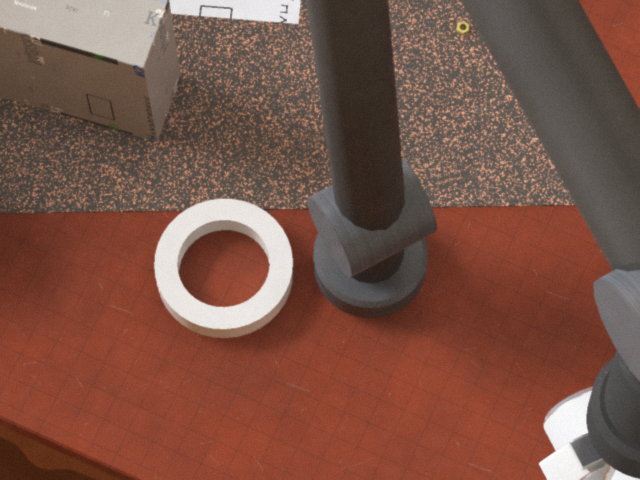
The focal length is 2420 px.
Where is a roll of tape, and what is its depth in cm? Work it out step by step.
Position in the image: (202, 225)
Edge pixels: (223, 199), (223, 337)
Span in the image = 337 - 199 = 138 px
Actual span ~ 11.6 cm
Distance from the camera = focal length * actual span / span in the image = 2420 * 11.6 / 138 = 203.4 cm
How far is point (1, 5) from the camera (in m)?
1.918
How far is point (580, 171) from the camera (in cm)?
127.1
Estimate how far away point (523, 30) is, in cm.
126.1
